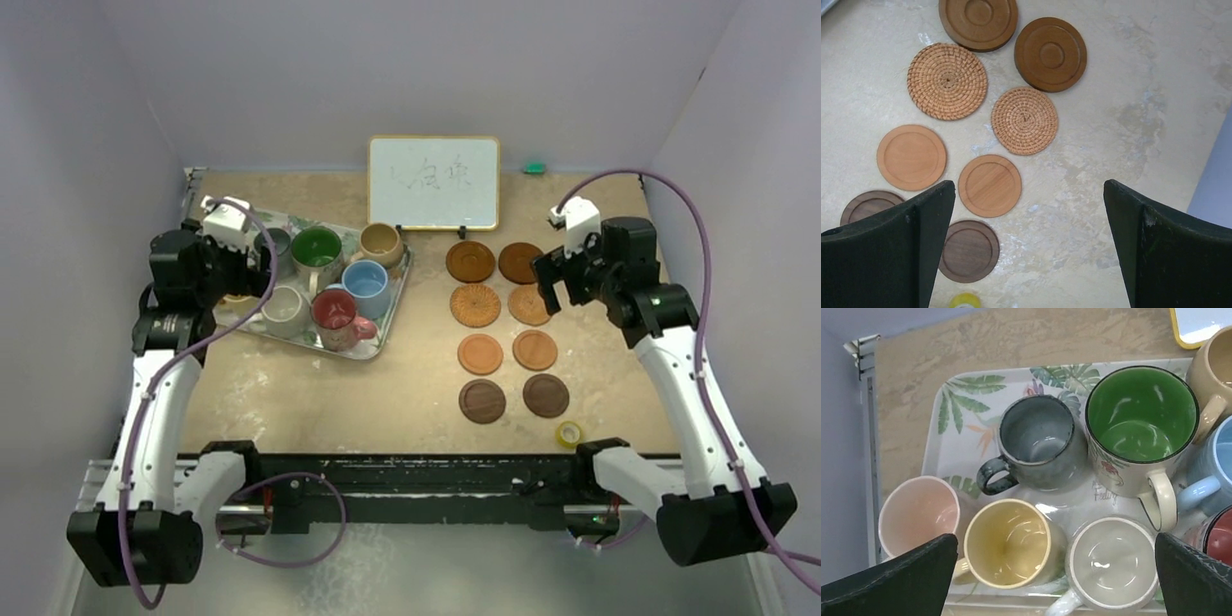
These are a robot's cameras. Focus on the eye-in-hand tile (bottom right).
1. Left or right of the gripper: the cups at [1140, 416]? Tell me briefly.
Right, no doubt.
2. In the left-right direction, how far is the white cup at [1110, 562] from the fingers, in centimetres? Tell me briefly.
My estimate is 5.1 cm to the right.
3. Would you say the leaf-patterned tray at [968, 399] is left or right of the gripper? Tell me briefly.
For the leaf-patterned tray at [968, 399], it's left.
